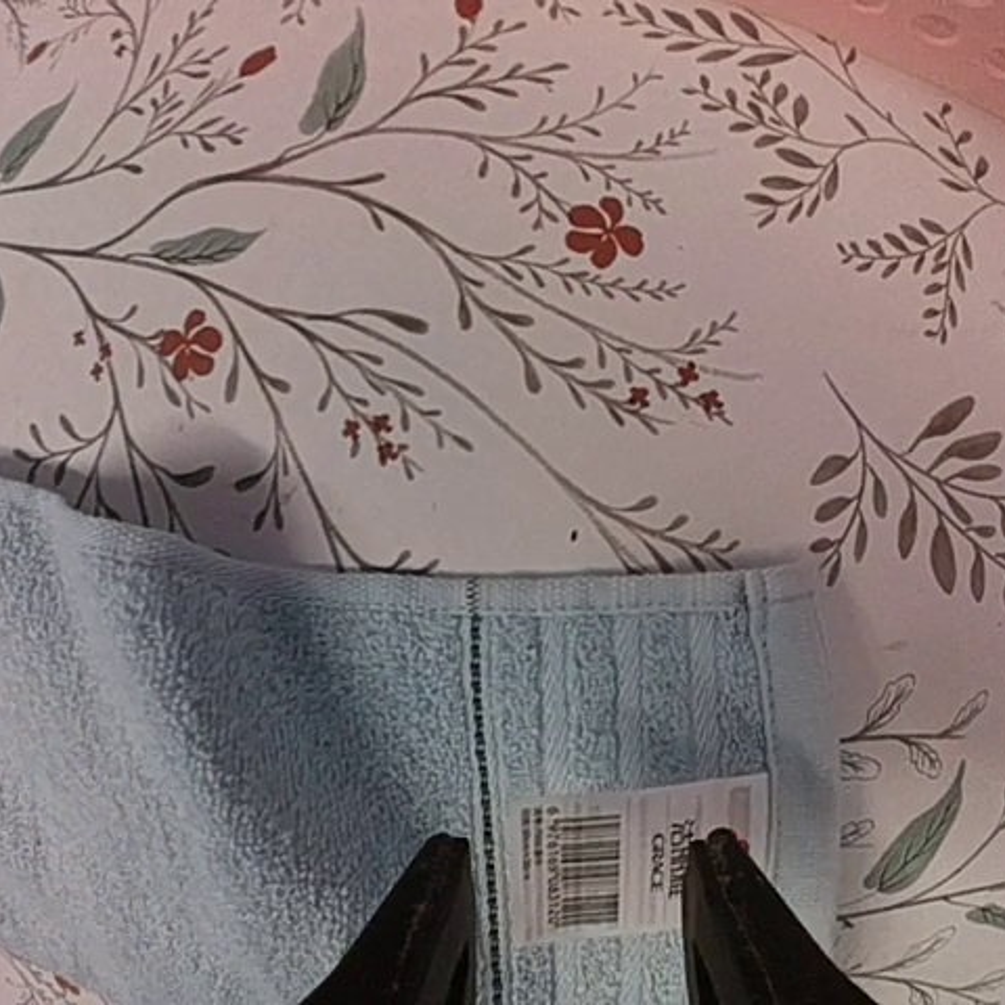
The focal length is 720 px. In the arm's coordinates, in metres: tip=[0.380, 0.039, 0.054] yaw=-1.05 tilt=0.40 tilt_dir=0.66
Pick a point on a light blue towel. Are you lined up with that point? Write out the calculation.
Light blue towel: at (176, 754)
Spot straight below the gripper: (589, 760)
Gap right in the image ≈ -0.075 m
Gap up in the image ≈ 0.006 m
Image right, in the arm's axes = (cos(yaw), sin(yaw)) = (cos(-1.05), sin(-1.05)) = (0.498, -0.867)
Image up, in the arm's axes = (-sin(yaw), cos(yaw)) = (0.867, 0.498)
Move = gap right × image right + gap up × image up = -0.075 × (0.498, -0.867) + 0.006 × (0.867, 0.498) = (-0.032, 0.068) m
Target = tip + move = (0.380, 0.039) + (-0.032, 0.068) = (0.348, 0.107) m
Distance to move = √((-0.032)² + 0.068²) = 0.075 m
Lined up (within 0.02 m)? 0.075 ≥ 0.02, so no
